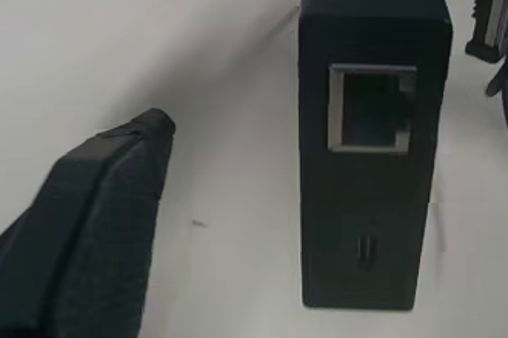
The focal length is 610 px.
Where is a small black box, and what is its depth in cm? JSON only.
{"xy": [374, 26], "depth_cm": 8.0}
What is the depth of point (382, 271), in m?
0.09
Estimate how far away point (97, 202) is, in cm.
6.9
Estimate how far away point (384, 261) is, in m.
0.09
